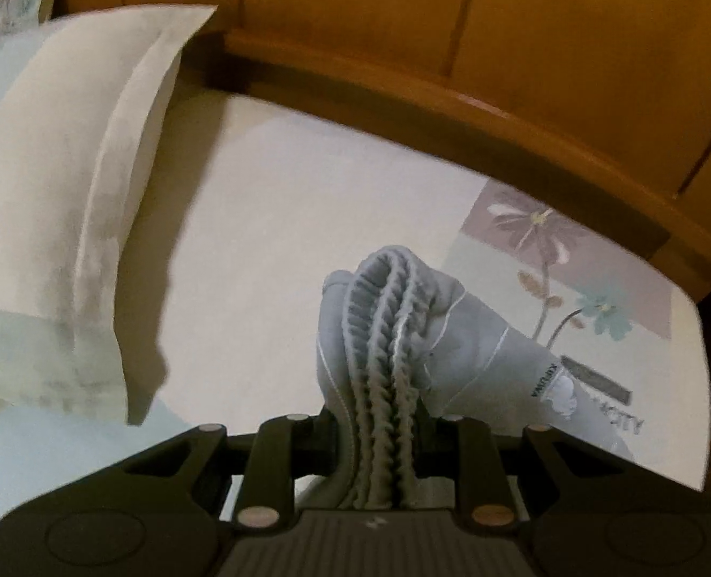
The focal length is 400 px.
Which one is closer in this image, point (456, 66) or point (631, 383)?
point (631, 383)

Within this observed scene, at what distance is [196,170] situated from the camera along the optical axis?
0.337m

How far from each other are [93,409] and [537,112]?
0.413 meters

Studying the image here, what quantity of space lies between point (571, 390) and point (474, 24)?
31.0cm

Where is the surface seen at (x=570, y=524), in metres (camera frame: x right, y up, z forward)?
(0.036, -0.040, 0.051)

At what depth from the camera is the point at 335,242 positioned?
0.984 feet

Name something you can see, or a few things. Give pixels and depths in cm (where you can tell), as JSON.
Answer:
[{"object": "wooden headboard", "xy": [487, 52], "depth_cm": 29.9}, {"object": "bed sheet", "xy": [284, 244], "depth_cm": 29.4}, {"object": "pillow", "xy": [59, 212], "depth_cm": 18.0}, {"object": "light grey garment", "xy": [466, 341]}]

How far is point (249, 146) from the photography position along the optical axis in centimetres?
36.3

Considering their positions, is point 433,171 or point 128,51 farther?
point 433,171

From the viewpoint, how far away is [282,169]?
1.138ft

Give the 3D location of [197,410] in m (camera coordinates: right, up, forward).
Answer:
(-0.094, -0.071, 0.216)

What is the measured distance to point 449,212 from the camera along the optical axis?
0.334 m

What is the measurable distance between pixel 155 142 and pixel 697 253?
0.535m

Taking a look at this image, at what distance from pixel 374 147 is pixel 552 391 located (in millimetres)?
289

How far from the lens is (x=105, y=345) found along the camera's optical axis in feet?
0.613

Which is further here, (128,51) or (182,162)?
(182,162)

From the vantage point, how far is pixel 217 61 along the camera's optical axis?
16.74 inches

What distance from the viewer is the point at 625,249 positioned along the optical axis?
0.342 meters
